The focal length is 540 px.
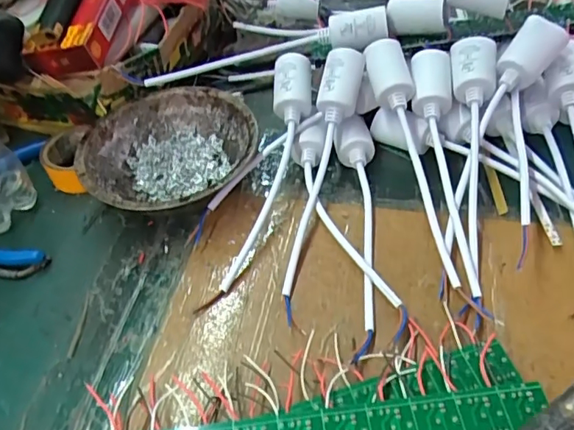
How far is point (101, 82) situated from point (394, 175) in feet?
0.753

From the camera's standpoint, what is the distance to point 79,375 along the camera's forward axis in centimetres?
30.5

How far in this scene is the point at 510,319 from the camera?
30.8 cm

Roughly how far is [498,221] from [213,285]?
0.630 feet

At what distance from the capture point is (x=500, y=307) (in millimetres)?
313

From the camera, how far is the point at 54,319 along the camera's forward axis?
33.4 cm

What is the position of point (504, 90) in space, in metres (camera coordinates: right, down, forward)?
(0.152, -0.087, 0.374)

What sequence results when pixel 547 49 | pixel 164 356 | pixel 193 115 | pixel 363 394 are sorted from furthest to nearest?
pixel 193 115, pixel 547 49, pixel 164 356, pixel 363 394

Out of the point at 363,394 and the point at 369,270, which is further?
the point at 369,270

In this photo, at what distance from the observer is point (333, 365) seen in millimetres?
293

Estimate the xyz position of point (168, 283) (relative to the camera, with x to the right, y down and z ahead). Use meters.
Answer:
(-0.076, 0.044, 0.345)

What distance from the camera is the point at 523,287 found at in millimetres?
323

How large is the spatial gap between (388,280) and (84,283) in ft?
0.644

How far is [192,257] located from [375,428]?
0.167 meters

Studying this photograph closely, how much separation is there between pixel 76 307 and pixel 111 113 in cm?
15.2

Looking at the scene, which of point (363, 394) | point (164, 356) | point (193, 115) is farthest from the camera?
point (193, 115)

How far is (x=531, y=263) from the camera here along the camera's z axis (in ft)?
1.094

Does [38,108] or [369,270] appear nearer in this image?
[369,270]

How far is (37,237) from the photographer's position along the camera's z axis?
386mm

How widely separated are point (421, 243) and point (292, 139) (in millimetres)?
117

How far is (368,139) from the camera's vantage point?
1.297 feet

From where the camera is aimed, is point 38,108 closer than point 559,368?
No

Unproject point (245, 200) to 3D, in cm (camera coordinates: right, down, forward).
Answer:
(-3.0, -1.0, 38.3)
